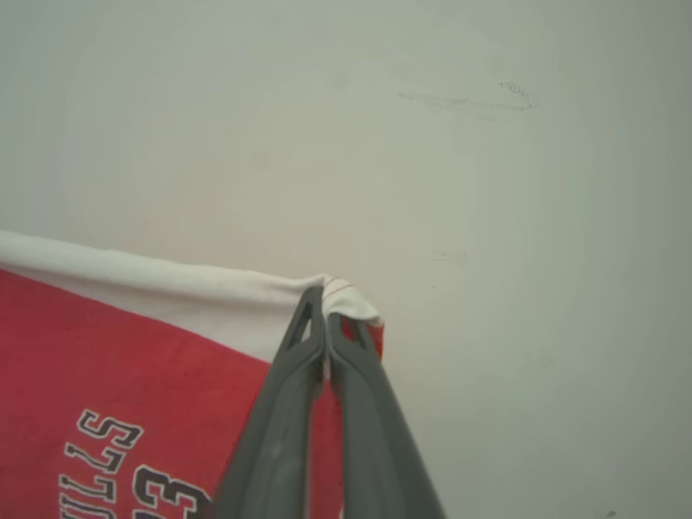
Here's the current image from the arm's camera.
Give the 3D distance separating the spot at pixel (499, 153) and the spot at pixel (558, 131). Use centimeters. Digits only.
3.6
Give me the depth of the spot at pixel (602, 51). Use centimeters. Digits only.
20.4
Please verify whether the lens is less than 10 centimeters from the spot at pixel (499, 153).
No
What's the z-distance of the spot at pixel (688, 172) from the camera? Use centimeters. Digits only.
19.8
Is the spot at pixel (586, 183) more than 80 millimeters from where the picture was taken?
Yes
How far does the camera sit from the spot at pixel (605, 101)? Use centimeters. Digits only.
20.4
